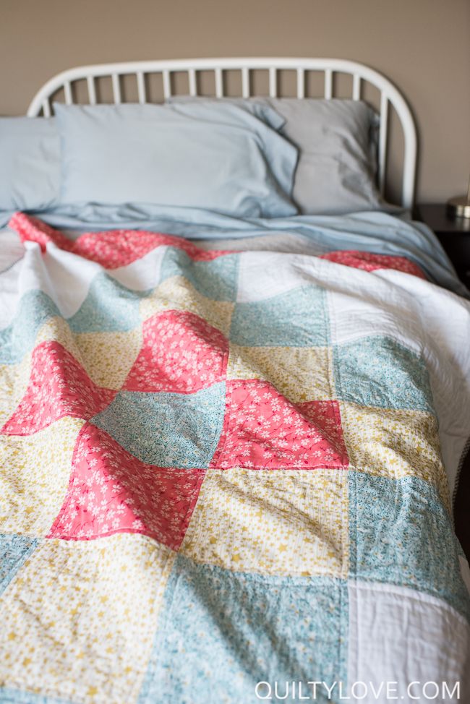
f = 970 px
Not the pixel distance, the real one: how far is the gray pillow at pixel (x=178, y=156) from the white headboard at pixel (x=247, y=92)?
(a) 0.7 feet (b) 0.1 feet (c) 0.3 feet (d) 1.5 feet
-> (d)
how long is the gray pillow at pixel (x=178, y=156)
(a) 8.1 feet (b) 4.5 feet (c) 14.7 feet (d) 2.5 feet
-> (d)
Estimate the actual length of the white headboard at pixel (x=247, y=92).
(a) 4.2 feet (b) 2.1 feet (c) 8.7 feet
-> (a)
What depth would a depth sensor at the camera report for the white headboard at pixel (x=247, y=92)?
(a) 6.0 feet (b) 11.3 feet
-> (b)
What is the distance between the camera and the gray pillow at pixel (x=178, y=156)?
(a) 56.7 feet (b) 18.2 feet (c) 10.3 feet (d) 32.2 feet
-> (c)
